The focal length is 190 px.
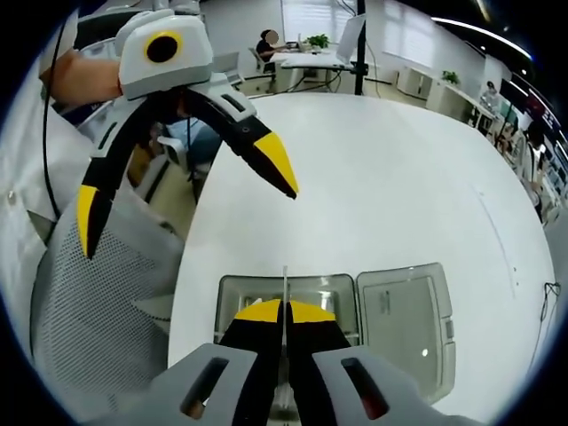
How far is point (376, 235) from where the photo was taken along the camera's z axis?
0.22 meters

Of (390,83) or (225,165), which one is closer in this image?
(225,165)

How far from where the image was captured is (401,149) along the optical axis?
329 millimetres

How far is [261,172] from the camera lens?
131mm

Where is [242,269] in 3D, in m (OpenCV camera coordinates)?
(-0.048, 0.059, 0.204)

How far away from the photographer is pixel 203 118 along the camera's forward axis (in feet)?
0.44

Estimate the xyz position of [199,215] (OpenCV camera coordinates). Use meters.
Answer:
(-0.124, -0.003, 0.254)

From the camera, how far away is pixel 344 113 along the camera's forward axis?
431 millimetres

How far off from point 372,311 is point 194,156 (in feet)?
3.10

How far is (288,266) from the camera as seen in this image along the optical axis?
0.664 feet

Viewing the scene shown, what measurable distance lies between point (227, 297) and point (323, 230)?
0.448ft

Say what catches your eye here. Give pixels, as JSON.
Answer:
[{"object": "clear divider", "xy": [284, 282]}]

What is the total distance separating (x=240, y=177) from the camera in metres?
0.29

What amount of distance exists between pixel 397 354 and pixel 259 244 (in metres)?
0.20

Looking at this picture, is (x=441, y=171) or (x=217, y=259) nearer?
(x=217, y=259)

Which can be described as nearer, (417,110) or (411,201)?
(411,201)

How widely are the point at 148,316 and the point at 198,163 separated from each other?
857 millimetres

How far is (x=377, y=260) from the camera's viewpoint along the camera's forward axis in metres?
0.20
